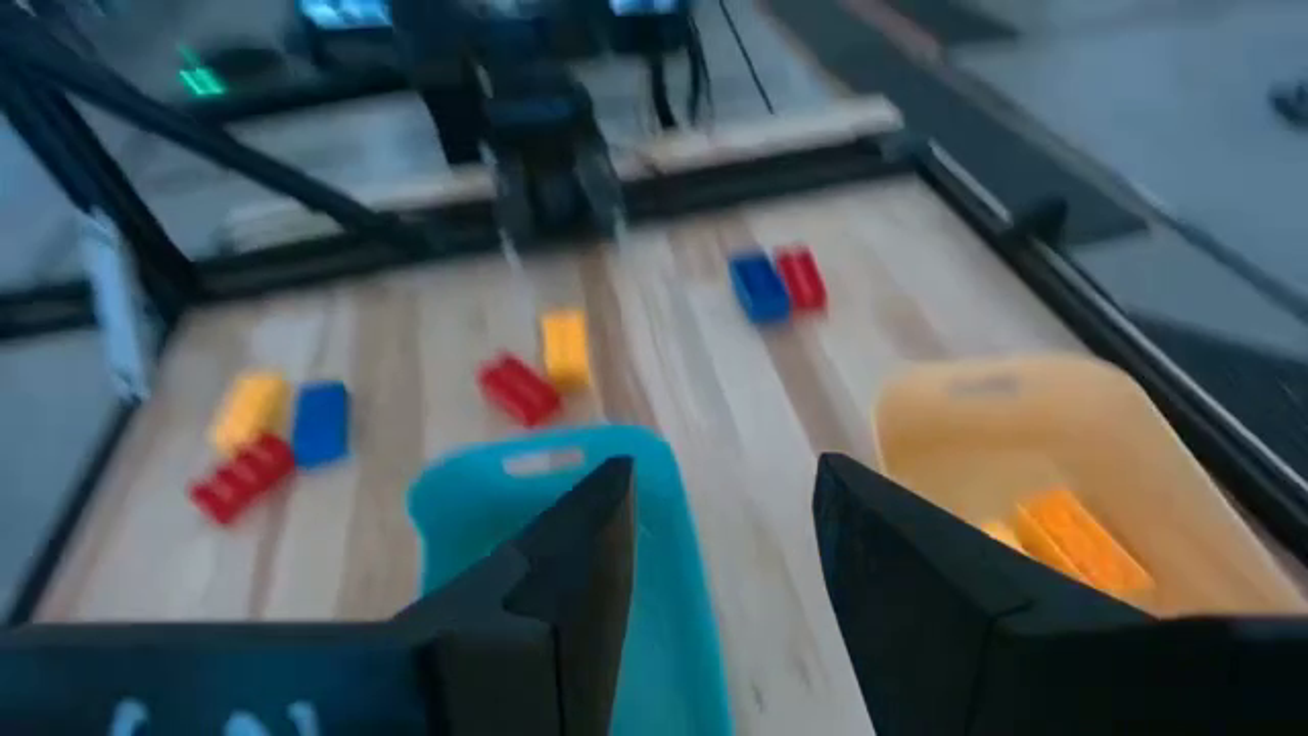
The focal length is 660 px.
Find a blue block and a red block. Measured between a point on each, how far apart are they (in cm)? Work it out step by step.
Blue block: pixel (319, 436), depth ≈ 45.8 cm
Red block: pixel (520, 391), depth ≈ 47.5 cm
Gap in the image plane ≈ 14.0 cm
Depth gap = 47.5 - 45.8 = 1.7 cm
Distance = √(gap in the image plane² + depth gap²) = √(14.0² + 1.7²) = 14.1 cm
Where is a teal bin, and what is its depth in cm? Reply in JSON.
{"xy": [483, 491], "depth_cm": 37.5}
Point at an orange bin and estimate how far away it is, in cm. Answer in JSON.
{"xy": [1002, 430], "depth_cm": 40.0}
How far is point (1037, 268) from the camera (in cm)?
53.2
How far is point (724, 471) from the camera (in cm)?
43.6
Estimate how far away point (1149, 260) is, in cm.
184.6
